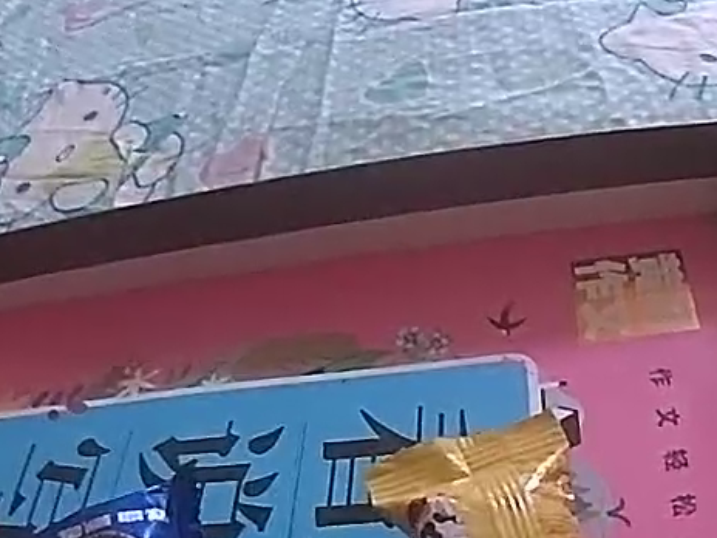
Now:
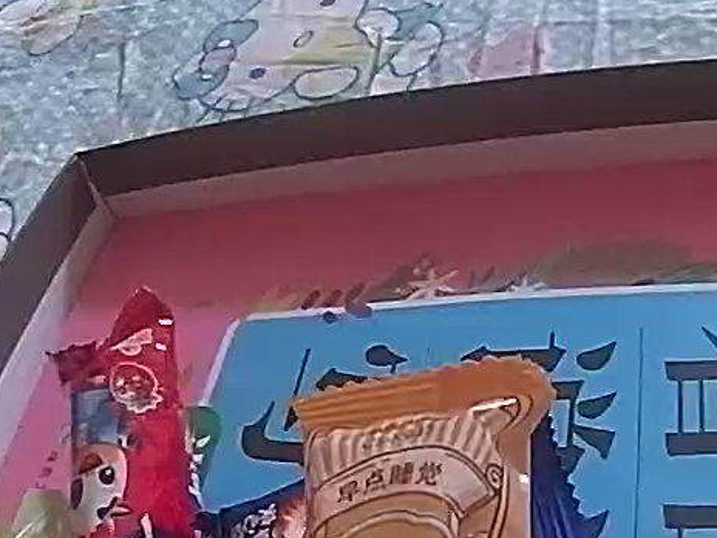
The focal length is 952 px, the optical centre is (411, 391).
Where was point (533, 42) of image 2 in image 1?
[259, 148]
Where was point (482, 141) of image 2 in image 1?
[188, 249]
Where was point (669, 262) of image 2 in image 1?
[340, 351]
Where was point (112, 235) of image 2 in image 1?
out of view
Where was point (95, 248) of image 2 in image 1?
out of view
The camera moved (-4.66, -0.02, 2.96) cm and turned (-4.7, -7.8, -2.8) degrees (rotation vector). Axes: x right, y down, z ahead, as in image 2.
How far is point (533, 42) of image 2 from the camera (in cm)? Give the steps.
Same point in image 1: (259, 148)
Lens distortion: too large to triangulate
Estimated depth ≈ 30.7 cm
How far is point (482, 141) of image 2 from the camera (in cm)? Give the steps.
Same point in image 1: (188, 249)
Lens distortion: too large to triangulate
Estimated depth ≈ 25.7 cm
